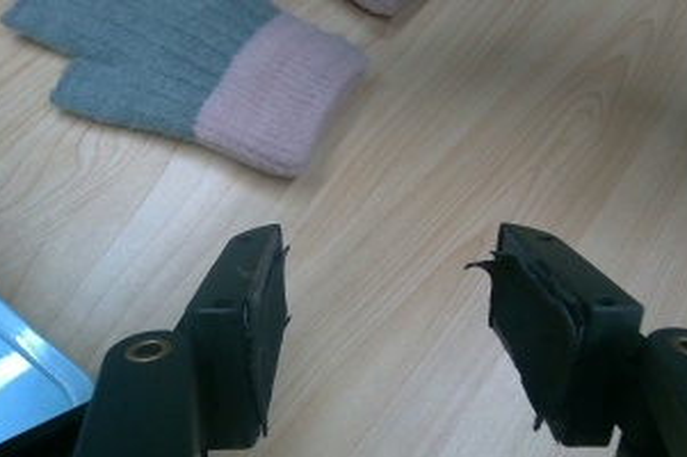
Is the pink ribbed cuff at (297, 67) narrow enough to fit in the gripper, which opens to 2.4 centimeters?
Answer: No.
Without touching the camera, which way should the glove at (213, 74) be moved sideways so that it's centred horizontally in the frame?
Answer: Right.
